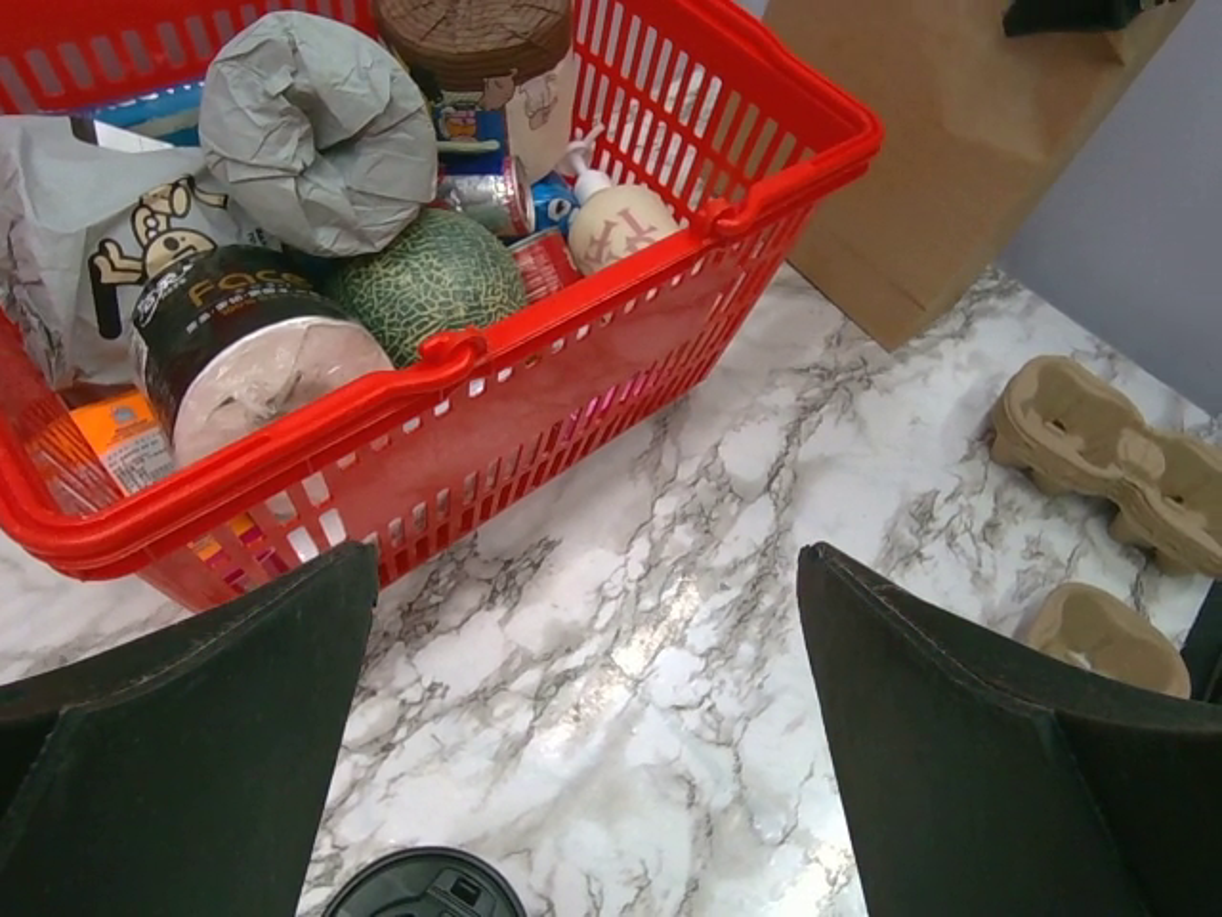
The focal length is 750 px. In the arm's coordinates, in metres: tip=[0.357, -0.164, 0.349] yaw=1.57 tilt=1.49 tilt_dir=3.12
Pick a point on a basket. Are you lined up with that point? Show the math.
Basket: pixel (409, 457)
Spot straight below the gripper: (510, 835)
Error right in the picture ≈ -0.062 m
Error up in the picture ≈ 0.127 m
Picture right, in the arm's axes = (cos(yaw), sin(yaw)) = (cos(1.57), sin(1.57)) = (0.001, 1.000)
Picture up, in the arm's axes = (-sin(yaw), cos(yaw)) = (-1.000, 0.001)
Move = error right × picture right + error up × picture up = -0.062 × (0.001, 1.000) + 0.127 × (-1.000, 0.001) = (-0.127, -0.062) m
Goal = tip + move = (0.357, -0.164) + (-0.127, -0.062) = (0.230, -0.226) m
Distance to move = √((-0.127)² + (-0.062)²) = 0.141 m
Lined up (within 0.02 m)? 0.141 ≥ 0.02, so no
